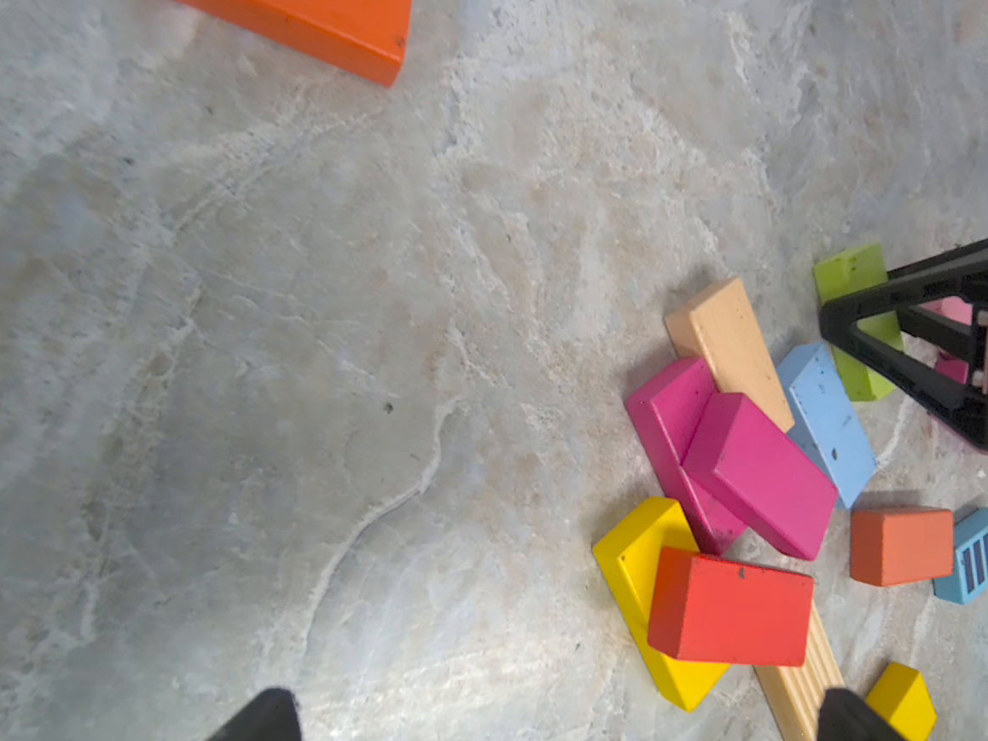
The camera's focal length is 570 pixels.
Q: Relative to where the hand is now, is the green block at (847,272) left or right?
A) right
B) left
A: A
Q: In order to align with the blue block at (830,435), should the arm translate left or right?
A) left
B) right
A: B
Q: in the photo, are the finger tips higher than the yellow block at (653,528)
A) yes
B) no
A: B
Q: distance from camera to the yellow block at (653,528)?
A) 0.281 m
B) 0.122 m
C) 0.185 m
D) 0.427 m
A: C
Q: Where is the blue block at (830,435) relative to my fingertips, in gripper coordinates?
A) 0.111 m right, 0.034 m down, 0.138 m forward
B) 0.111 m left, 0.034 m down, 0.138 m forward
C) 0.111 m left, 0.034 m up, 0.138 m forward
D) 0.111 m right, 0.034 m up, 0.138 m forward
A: A
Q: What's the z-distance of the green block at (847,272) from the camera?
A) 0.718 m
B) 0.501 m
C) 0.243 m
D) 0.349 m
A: C
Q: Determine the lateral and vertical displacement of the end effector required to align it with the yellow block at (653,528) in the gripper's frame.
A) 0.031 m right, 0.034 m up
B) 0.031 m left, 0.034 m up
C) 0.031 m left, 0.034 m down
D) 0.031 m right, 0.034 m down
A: D
